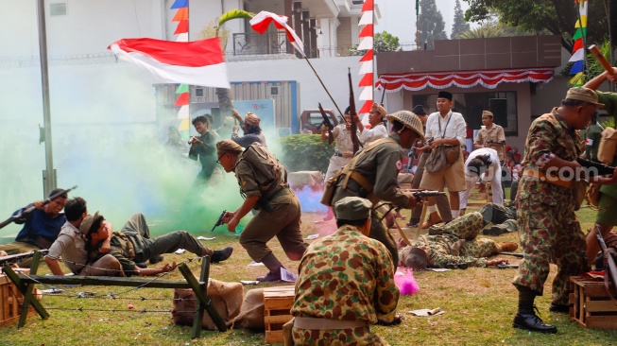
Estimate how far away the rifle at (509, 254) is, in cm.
863.3
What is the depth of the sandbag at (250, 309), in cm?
574.6
